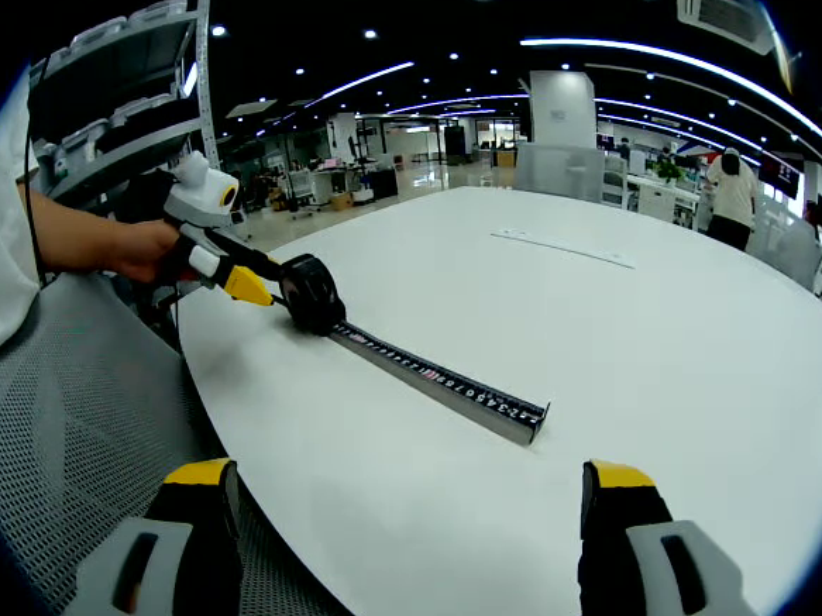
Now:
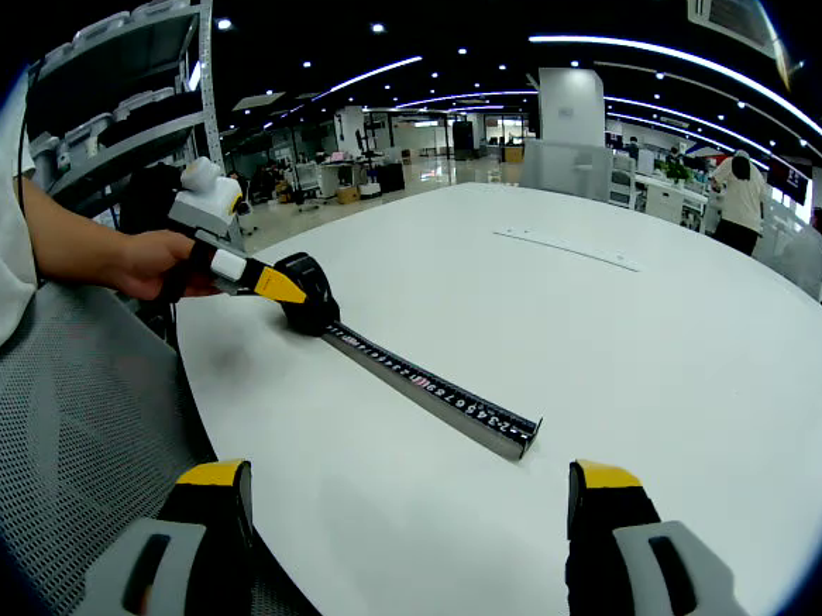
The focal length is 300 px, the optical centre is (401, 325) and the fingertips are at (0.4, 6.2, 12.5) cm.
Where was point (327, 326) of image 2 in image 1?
[334, 325]
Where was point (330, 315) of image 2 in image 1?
[337, 314]
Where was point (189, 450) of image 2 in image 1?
[198, 448]
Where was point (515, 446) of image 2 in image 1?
[525, 430]
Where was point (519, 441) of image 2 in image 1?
[529, 426]
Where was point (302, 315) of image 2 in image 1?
[310, 315]
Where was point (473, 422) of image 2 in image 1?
[482, 410]
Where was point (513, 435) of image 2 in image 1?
[522, 420]
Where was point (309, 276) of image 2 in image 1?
[316, 277]
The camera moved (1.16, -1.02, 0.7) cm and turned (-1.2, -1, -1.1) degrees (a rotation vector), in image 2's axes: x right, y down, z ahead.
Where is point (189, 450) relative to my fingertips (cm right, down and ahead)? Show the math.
In image 1: (198, 448)
Lens distortion: too large to triangulate
Estimated depth: about 21.9 cm
Right of the camera: about -20.7 cm
Down from the camera: about 12.2 cm
Offset = (right, down, depth) - fingertips = (-20.7, 12.2, 21.9) - (0.4, 6.2, 12.5) = (-21.1, 6.0, 9.4) cm
If I closed now, would that point be between the fingertips? no
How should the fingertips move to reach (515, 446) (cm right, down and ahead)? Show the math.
In image 1: (525, 430)
Lens distortion: too large to triangulate
Estimated depth: about 18.2 cm
Right of the camera: about 7.7 cm
Down from the camera: about 8.2 cm
Offset = (right, down, depth) - fingertips = (7.7, 8.2, 18.2) - (0.4, 6.2, 12.5) = (7.3, 2.0, 5.7) cm
If I closed now, would that point be between the fingertips? no
